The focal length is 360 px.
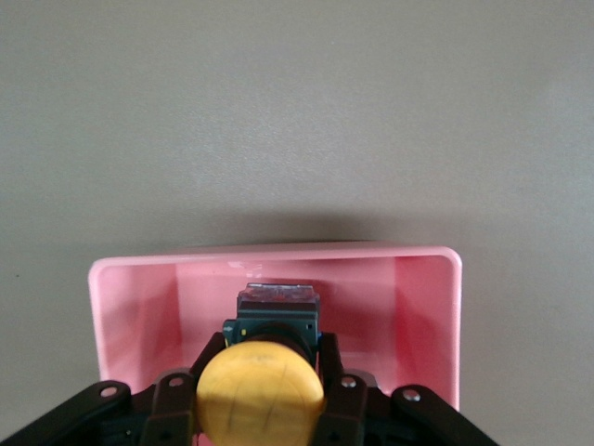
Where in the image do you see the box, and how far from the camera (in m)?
(139,306), 0.167 m

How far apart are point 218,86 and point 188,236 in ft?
0.288

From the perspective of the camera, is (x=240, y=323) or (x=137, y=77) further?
(x=137, y=77)

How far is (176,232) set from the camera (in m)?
0.212

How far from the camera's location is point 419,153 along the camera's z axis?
0.206 meters

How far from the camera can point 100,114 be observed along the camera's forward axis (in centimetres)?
20.6

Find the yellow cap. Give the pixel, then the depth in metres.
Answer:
(260, 393), 0.104 metres

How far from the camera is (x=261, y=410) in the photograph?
0.342ft

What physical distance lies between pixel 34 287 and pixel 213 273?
110 millimetres

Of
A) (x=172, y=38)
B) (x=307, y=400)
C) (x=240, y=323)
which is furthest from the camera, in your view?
(x=172, y=38)

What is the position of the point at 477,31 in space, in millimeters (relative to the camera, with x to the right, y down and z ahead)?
(100, -109, 200)

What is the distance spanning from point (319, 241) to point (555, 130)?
0.150 m

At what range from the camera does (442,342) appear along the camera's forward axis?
0.157 meters

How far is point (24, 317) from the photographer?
0.217 metres

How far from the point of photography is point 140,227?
0.694 ft

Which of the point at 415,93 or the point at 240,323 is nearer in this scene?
the point at 240,323

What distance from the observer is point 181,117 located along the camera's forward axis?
0.206 metres

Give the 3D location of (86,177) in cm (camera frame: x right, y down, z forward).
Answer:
(-12.5, -2.8, 20.9)

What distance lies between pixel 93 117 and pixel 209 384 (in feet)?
0.572
